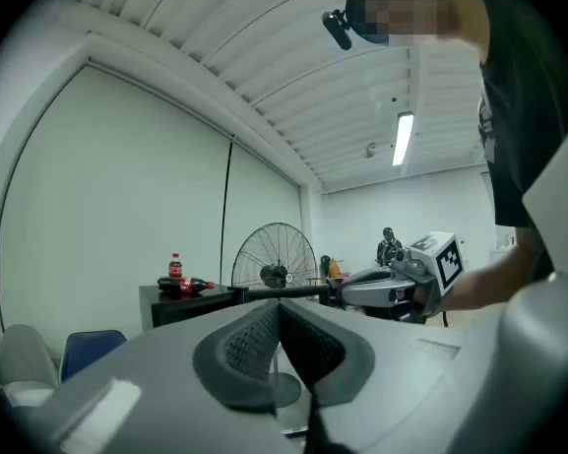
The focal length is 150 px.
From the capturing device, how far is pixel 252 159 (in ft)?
6.043

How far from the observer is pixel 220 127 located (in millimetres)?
1376

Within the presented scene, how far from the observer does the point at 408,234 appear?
8.550 feet

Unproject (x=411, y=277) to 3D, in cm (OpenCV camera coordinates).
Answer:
(17.7, 7.0, 16.4)

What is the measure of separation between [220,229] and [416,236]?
11.739 ft

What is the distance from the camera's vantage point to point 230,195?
1496mm

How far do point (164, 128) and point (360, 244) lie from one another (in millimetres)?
3607

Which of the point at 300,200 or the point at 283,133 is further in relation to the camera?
the point at 300,200

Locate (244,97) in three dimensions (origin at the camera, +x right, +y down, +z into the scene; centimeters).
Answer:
(-44.5, -147.5, 135.0)

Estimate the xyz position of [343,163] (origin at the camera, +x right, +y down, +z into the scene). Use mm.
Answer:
(1165, -1241, 2694)

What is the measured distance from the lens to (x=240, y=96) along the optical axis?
4.311 feet

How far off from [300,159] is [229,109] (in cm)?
151.9

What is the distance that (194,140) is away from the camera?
45.42 inches

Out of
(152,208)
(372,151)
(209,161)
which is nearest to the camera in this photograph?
(152,208)

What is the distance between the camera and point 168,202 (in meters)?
0.955

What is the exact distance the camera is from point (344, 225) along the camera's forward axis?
3249 millimetres

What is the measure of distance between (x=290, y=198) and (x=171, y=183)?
75.67 inches

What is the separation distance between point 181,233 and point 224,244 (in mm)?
429

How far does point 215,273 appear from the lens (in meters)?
1.235

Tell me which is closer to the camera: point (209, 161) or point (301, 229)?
point (209, 161)

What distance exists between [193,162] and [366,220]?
326.8cm

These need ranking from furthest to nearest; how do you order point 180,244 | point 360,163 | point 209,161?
point 360,163
point 209,161
point 180,244

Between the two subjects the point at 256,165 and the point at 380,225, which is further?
the point at 380,225
